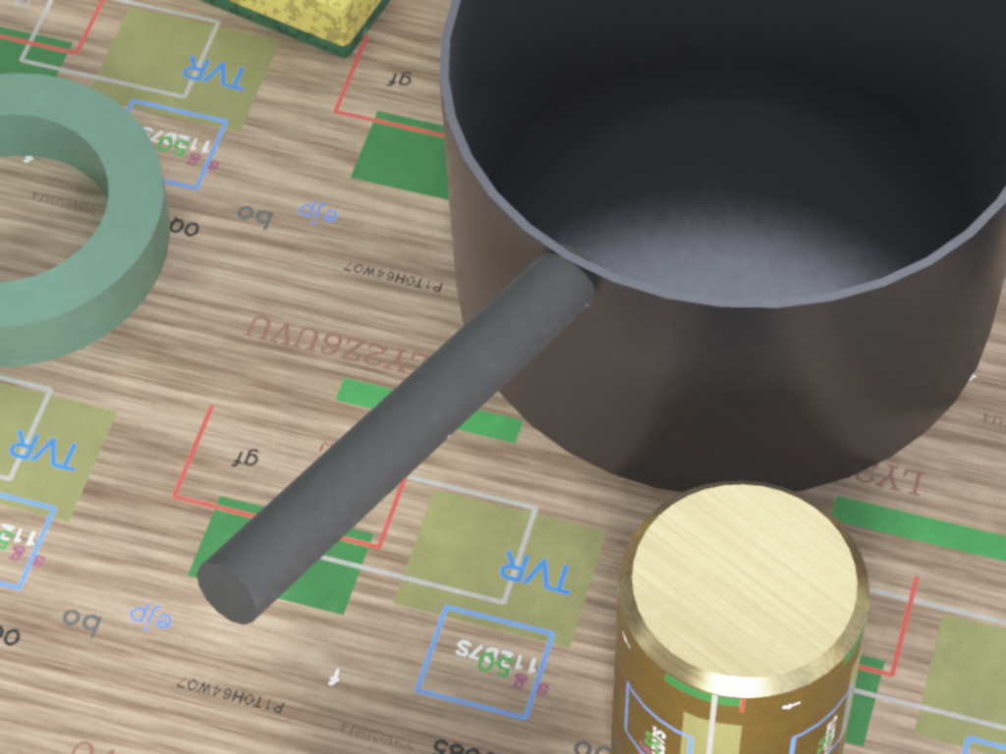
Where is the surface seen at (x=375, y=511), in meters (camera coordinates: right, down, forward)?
(-0.043, 0.046, 1.037)

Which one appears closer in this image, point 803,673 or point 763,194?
point 803,673

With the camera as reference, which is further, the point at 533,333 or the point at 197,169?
the point at 197,169

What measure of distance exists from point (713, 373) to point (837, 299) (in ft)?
0.173

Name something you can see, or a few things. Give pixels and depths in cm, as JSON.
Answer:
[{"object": "can", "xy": [738, 625], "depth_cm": 88.4}]

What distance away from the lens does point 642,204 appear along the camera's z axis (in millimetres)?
1105

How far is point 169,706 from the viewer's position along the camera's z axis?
3.265 ft

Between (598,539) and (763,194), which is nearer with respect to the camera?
(598,539)

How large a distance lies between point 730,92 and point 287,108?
16.6cm

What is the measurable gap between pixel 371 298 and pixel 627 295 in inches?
6.34

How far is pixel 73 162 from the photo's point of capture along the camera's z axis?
1120 mm

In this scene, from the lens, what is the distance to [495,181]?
1.112 metres

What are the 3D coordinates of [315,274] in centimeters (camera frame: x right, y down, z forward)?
(-6.7, -3.7, 109.4)

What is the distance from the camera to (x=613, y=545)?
1.028 m

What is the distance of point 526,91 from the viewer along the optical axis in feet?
3.633

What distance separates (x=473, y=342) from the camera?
92.5cm

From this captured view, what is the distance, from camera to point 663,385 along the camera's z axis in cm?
98.6

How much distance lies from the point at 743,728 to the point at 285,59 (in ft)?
1.232
